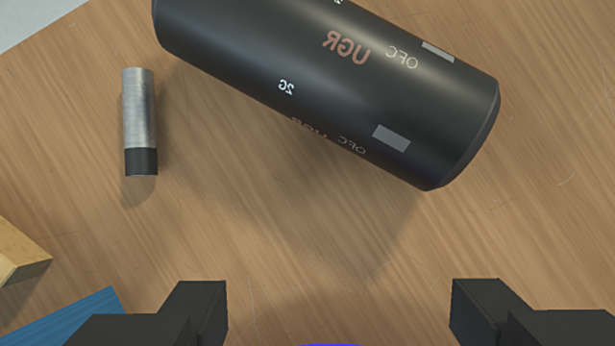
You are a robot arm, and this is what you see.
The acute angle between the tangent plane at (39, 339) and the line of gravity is 0°.
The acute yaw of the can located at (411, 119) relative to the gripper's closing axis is 29°.
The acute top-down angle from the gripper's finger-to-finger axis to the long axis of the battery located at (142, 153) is 87°.
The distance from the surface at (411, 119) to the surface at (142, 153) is 0.118 m.
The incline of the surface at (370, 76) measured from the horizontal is 9°.
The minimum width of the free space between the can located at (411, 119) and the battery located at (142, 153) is 0.016 m.
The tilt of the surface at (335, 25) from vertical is 76°.
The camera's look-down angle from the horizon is 87°.
